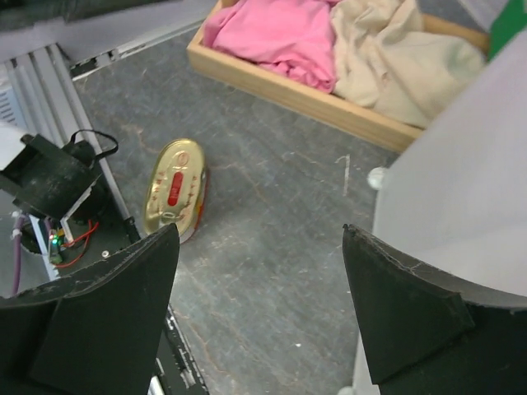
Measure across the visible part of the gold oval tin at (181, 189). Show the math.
Actual span ≈ 7.6 cm
Edge pixels: (150, 182), (204, 195)
Apparent span = sqrt((204 - 150)^2 + (195 - 182)^2) = 56 px
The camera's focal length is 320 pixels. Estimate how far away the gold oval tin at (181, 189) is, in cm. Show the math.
Distance = focal length * actual span / apparent span = 320 * 7.6 / 56 = 43.4 cm
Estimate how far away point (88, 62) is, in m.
0.56
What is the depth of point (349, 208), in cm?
47.2
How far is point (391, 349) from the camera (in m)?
0.09
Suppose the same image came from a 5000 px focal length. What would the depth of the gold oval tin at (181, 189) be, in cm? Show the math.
Distance = focal length * actual span / apparent span = 5000 * 7.6 / 56 = 678.6 cm
